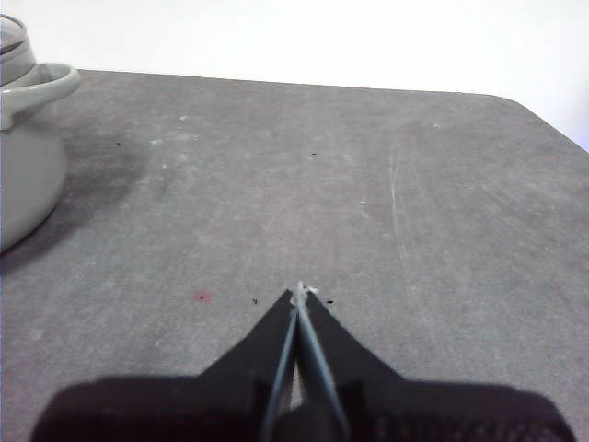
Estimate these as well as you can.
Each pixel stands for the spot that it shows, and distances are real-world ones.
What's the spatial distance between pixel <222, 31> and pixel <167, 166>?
12.9 in.

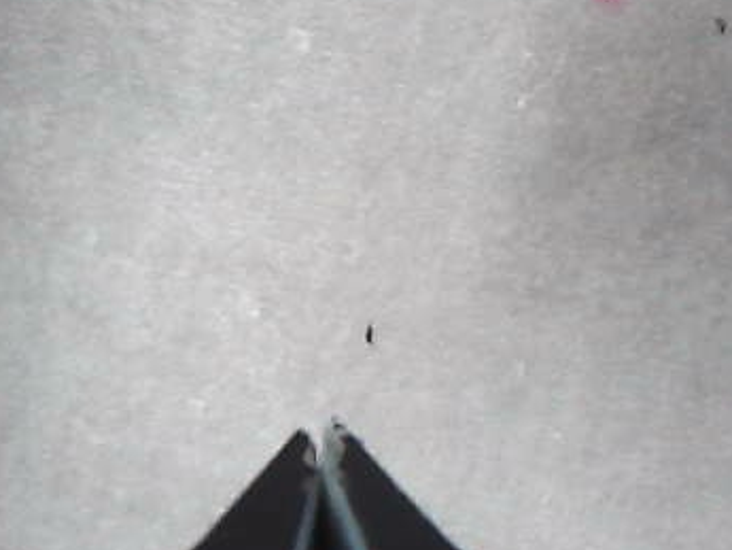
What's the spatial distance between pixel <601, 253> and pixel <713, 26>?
3.2 in.

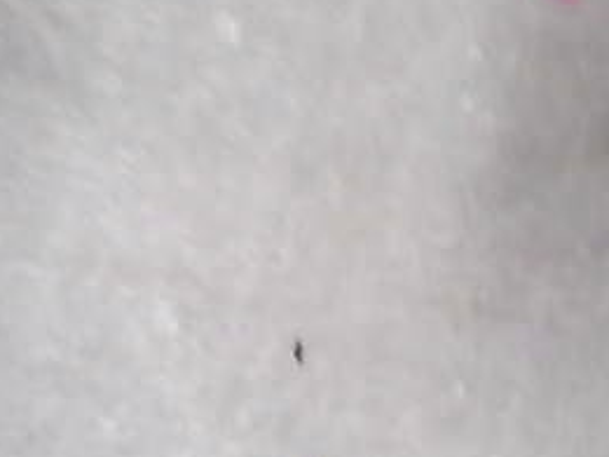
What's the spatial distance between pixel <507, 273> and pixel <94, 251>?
4.6 in.

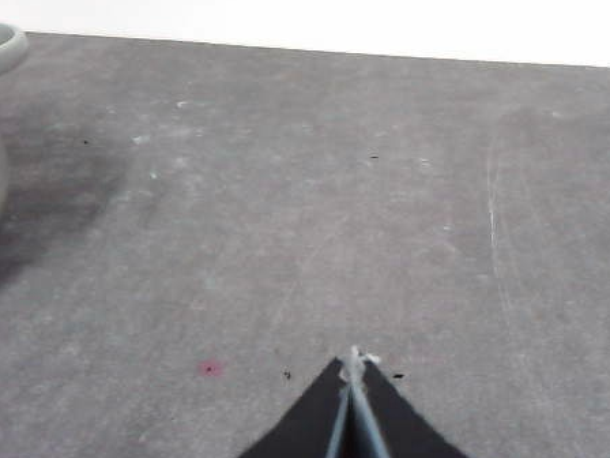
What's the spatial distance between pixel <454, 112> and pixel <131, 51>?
14.2 in.

